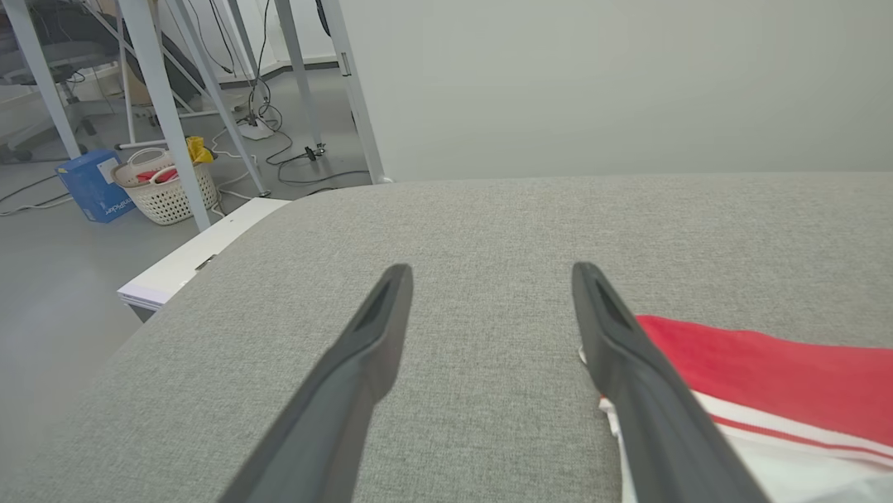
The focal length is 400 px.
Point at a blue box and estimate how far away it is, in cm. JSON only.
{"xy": [102, 199], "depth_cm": 135.4}
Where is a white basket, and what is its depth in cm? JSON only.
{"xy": [161, 201], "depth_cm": 123.0}
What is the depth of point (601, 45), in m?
0.543
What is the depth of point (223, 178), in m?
1.507
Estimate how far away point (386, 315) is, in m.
0.084
